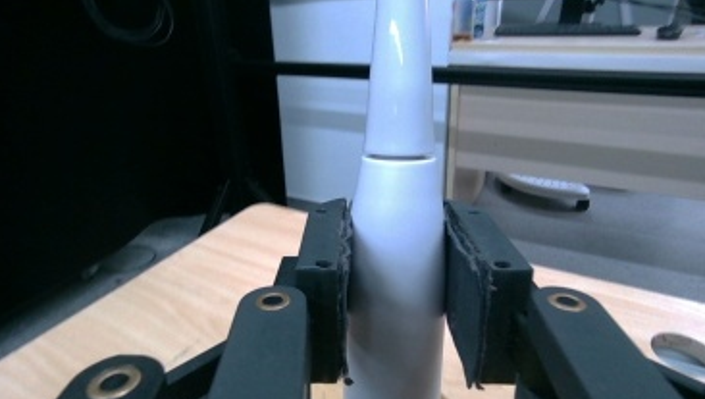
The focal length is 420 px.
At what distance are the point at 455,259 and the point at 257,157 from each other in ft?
4.928

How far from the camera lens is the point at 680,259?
1.449 m

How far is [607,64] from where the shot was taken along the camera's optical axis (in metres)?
1.035

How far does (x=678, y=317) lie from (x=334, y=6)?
4.257 feet

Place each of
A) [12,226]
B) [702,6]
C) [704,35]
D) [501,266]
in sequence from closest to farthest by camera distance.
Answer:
[501,266] < [12,226] < [704,35] < [702,6]

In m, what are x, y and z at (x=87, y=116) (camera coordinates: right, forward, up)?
(-0.742, 1.180, 0.232)

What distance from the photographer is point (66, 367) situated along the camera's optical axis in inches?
14.67

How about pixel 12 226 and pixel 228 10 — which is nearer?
pixel 12 226

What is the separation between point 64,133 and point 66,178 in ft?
0.407

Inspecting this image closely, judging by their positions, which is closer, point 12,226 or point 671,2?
point 12,226

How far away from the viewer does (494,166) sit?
56.42 inches

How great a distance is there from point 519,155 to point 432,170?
1399mm

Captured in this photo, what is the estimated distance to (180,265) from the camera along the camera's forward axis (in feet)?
1.668

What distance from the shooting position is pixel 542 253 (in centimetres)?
151.4

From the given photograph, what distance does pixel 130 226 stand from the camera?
1.386 m

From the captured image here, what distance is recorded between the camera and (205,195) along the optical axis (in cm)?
161.0

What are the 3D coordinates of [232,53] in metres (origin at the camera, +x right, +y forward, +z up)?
(-0.383, 1.347, 0.467)

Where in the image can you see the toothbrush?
[393,257]
